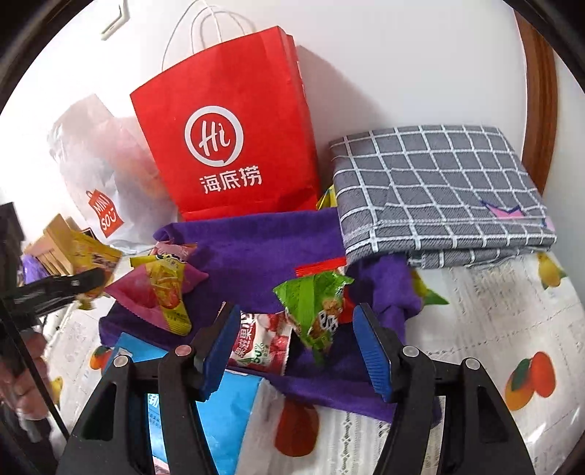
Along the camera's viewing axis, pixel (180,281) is 21cm out.
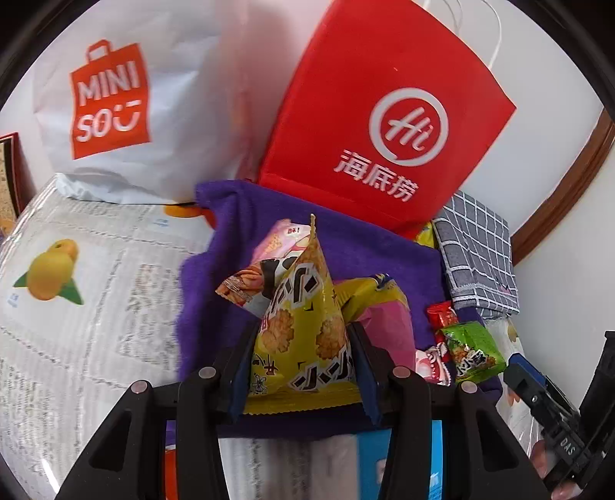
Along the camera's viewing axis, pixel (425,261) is 29cm out.
